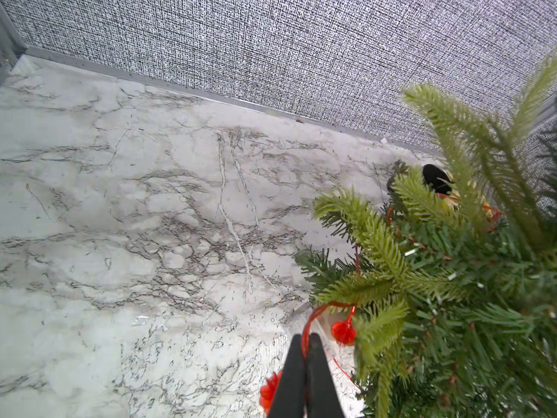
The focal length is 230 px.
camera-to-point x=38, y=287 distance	12 inches.
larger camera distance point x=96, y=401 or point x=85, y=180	Point x=85, y=180.
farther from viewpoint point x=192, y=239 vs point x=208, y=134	Point x=208, y=134.
